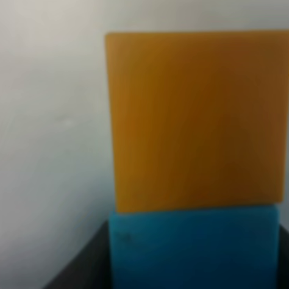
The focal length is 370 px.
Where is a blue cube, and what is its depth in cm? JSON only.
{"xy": [194, 246], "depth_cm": 9.2}
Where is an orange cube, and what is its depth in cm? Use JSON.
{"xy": [198, 118], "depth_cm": 8.4}
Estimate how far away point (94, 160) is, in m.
0.12
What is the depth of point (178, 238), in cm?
9.1
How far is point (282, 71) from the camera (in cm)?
8.5
